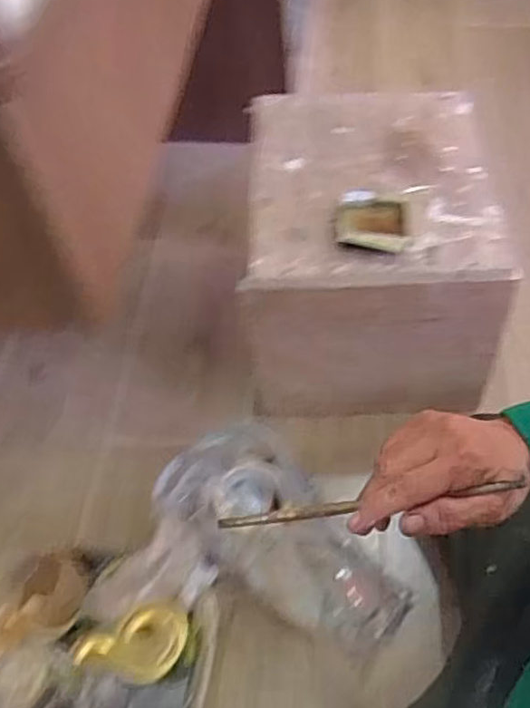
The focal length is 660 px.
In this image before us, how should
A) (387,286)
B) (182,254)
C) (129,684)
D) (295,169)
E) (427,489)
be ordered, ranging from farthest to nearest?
(182,254) > (295,169) > (387,286) > (129,684) > (427,489)

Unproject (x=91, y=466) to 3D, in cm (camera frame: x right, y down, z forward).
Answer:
(-24.7, 16.0, 100.9)

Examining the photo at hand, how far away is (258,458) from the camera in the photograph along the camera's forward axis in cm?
88.1

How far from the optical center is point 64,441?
100.0 centimetres

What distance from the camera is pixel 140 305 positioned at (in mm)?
1198

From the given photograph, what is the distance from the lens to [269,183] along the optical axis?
837 mm

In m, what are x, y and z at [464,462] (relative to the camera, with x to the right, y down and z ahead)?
(0.127, 0.068, 0.412)

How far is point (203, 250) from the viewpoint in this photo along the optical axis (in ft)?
4.100

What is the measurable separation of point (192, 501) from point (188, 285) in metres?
0.552

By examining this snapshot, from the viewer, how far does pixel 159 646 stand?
688 millimetres

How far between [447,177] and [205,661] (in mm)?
637

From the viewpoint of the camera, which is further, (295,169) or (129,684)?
(295,169)

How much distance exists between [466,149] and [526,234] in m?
0.440

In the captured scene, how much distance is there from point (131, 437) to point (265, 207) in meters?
0.412

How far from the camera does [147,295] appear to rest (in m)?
1.207

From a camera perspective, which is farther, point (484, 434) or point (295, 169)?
point (295, 169)

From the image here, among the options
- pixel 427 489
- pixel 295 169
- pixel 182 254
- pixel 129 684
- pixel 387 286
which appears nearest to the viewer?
pixel 427 489

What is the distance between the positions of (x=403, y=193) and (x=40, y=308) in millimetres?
544

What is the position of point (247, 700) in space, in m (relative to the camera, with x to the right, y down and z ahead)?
(-0.016, 0.391, 0.785)

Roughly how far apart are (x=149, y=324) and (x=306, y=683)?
646 millimetres

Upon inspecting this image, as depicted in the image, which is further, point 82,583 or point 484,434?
point 82,583

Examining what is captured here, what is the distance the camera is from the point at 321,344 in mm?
868

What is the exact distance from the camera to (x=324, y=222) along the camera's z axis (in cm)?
80.1
